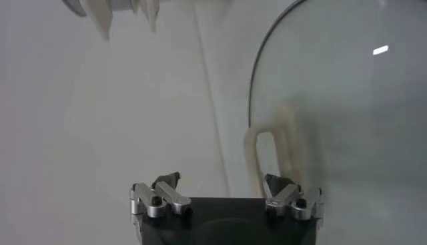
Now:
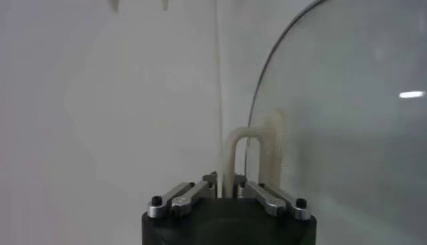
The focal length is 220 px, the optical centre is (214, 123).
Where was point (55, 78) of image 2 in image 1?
[45, 108]
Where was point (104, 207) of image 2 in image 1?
[111, 231]
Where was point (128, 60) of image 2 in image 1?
[117, 81]
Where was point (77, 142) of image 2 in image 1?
[75, 169]
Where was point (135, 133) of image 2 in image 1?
[133, 151]
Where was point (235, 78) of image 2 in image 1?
[224, 85]
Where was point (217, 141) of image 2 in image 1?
[214, 148]
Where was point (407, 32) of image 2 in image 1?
[378, 23]
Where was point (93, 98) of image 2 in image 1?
[86, 123]
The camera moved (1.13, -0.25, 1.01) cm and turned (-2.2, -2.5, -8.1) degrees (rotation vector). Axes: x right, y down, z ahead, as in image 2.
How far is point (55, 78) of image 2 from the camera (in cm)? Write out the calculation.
Match in image 1: (45, 108)
Lens distortion: small
Corrected for the turn = (45, 108) rotated by (2.2, 2.5, 8.1) degrees = (63, 78)
Shift in x = 63 − 55 = 8 px, too small to triangulate
Depth ≈ 49.3 cm
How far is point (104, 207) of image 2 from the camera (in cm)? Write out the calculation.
Match in image 1: (111, 231)
Lens distortion: small
Corrected for the turn = (111, 231) rotated by (2.2, 2.5, 8.1) degrees = (111, 204)
Shift in x = 111 − 104 = 7 px, too small to triangulate
Depth ≈ 52.7 cm
